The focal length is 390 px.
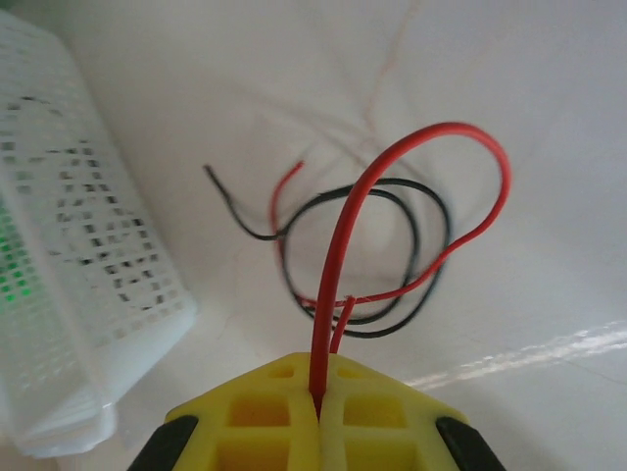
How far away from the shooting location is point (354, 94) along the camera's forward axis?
0.20 metres

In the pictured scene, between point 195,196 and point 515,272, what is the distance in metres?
0.22

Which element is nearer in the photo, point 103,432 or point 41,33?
point 103,432

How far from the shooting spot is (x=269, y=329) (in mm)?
277

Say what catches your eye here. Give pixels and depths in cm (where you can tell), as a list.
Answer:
- red wire (339, 250)
- table (509, 59): 15.4 cm
- black strand (448, 231)

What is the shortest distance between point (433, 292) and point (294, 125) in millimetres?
120

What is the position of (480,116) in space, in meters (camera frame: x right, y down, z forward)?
(0.073, -0.052, 0.166)

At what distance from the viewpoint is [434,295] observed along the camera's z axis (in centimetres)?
19.9

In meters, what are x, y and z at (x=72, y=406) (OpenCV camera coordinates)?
(-0.226, 0.162, 0.360)

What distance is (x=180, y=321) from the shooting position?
29.7 cm

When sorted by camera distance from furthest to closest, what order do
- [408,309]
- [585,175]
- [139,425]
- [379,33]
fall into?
[139,425] → [408,309] → [379,33] → [585,175]

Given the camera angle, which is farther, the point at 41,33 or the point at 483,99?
the point at 41,33

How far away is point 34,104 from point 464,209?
28.8cm

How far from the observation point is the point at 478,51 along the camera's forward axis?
0.16 m

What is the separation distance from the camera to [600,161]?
14.7 cm

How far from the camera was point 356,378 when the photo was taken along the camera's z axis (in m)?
0.08

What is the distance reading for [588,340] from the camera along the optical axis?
164 mm

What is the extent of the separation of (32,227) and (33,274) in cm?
24.3
